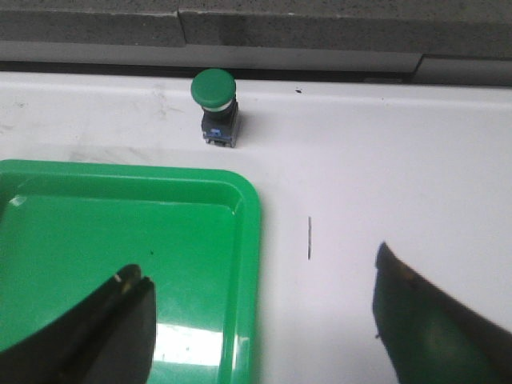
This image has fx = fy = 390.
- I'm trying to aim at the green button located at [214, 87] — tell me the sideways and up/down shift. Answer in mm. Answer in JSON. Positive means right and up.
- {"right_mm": -38, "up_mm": 30}
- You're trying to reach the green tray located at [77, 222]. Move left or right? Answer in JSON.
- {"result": "left"}
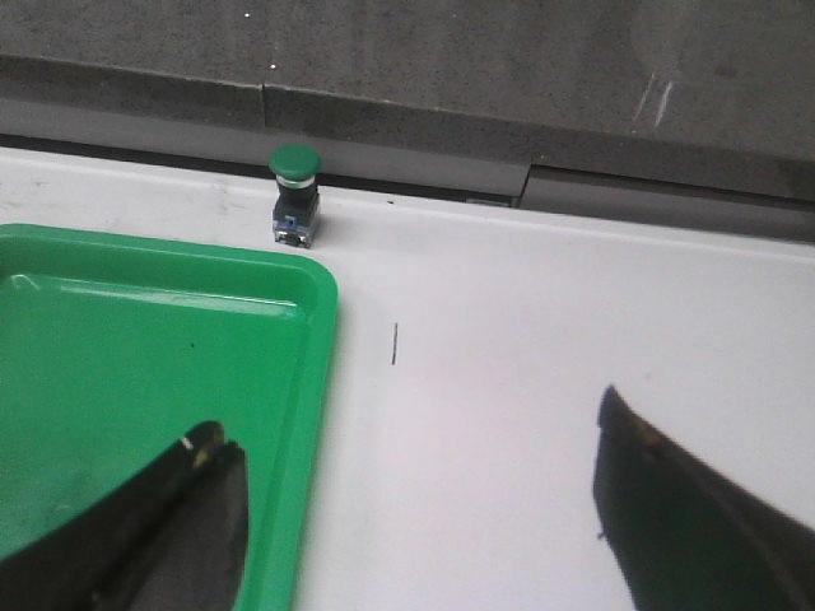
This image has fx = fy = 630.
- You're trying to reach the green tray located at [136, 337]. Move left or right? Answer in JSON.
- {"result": "left"}
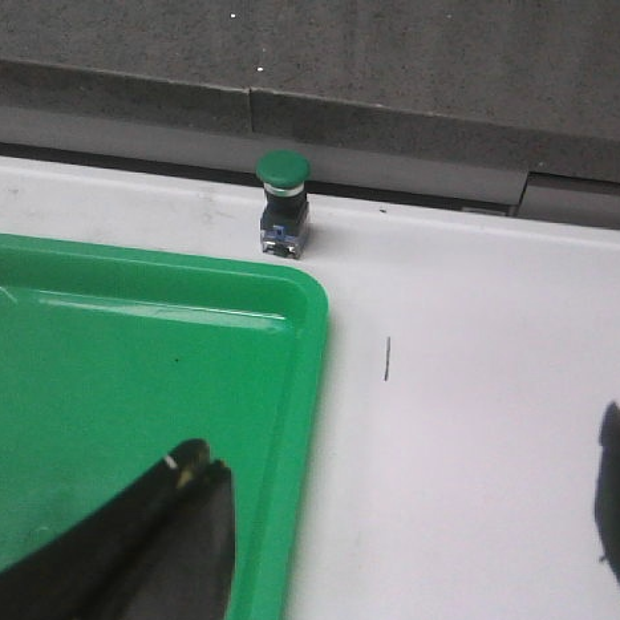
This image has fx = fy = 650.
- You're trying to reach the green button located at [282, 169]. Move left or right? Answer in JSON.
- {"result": "left"}
